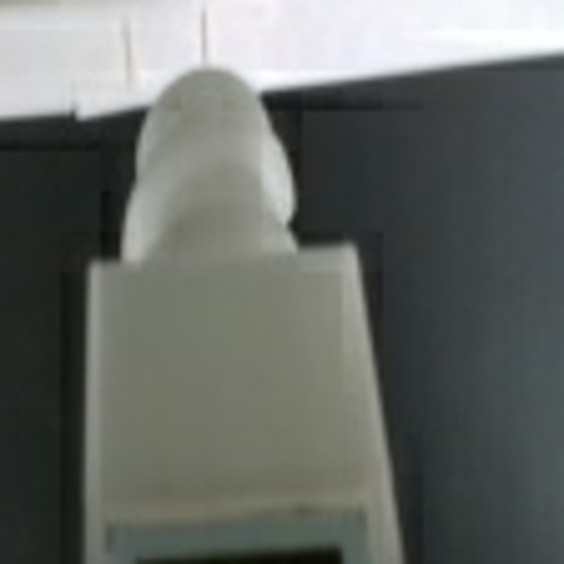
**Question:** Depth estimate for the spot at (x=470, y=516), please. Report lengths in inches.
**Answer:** Approximately 14.1 inches

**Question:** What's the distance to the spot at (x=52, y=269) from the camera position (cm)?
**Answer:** Approximately 27.6 centimetres

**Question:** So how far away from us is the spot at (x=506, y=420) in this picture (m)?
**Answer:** Approximately 0.332 metres

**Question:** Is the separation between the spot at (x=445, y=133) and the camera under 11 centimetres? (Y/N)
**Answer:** N

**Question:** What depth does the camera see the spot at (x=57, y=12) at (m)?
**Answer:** Approximately 0.197 metres

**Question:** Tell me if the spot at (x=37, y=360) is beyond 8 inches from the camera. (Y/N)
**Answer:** Y

